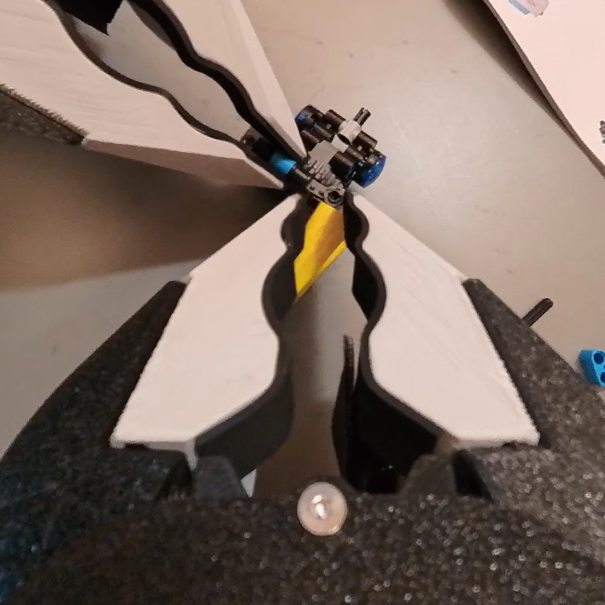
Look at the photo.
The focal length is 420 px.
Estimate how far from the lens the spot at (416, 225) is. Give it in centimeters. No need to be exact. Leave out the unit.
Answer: 18
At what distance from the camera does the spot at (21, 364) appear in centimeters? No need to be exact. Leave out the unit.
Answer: 18
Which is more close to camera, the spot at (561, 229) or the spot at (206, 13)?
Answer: spot at (206, 13)
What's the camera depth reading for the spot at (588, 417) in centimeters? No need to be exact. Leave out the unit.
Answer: 7
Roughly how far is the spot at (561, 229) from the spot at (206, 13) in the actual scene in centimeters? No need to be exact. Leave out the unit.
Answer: 17
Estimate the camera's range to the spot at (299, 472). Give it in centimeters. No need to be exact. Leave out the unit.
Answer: 18
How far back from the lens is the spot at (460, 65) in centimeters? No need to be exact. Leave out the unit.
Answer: 19
